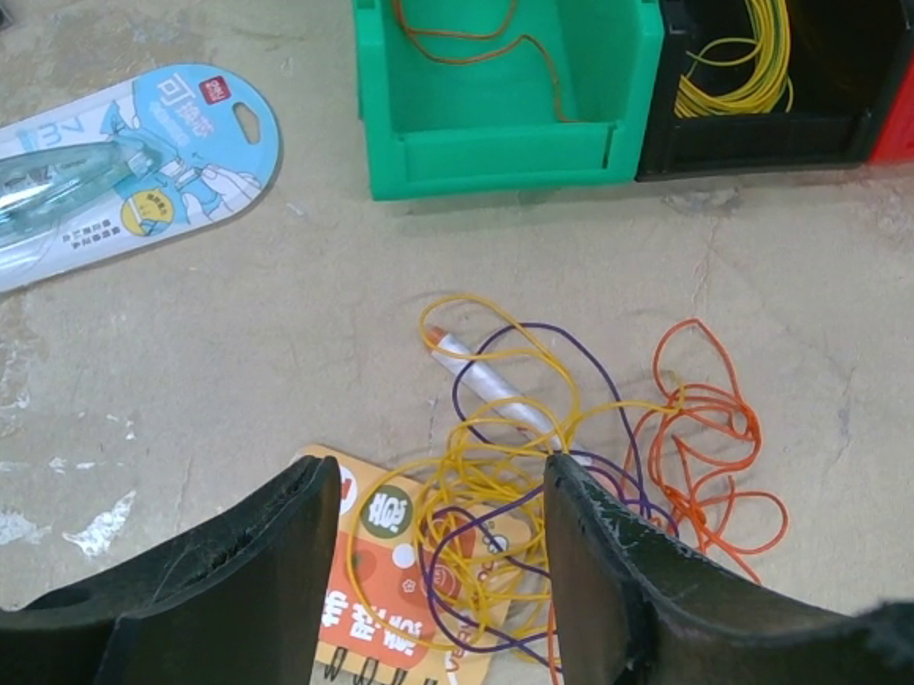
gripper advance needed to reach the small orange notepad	7 mm
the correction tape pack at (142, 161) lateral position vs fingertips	Left 139 mm
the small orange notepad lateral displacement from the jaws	Left 7 mm
